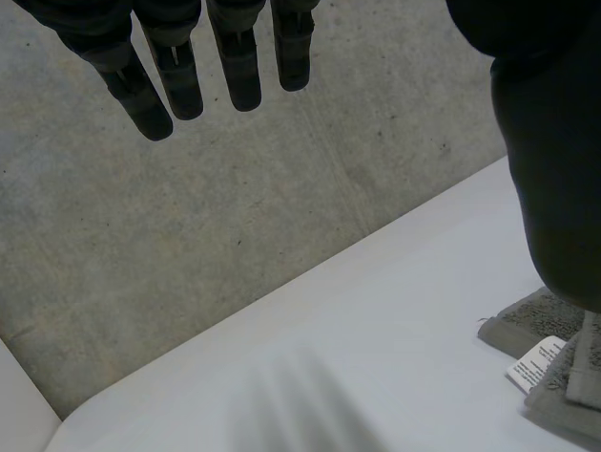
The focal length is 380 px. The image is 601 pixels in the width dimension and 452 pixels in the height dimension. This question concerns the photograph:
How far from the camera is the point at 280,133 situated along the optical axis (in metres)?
0.623

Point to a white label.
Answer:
[536, 361]

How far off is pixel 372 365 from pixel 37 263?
50.1 centimetres

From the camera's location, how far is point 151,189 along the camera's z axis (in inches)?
22.67

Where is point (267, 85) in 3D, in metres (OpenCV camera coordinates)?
(-0.053, -0.228, 0.611)

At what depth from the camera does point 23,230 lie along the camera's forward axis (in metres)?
0.535

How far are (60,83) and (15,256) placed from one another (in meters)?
0.255

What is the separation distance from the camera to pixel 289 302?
55.4cm

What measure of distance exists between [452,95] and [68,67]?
64.1cm

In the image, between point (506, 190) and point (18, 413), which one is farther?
point (506, 190)

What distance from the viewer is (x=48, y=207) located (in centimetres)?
54.1

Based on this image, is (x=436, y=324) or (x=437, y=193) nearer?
(x=436, y=324)

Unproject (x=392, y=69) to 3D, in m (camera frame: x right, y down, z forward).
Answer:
(0.164, -0.279, 0.667)

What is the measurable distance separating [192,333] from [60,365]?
0.640 feet

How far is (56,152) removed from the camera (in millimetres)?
538

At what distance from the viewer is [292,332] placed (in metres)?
0.460

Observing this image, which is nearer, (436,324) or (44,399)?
(436,324)

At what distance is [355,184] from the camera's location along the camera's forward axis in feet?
2.183
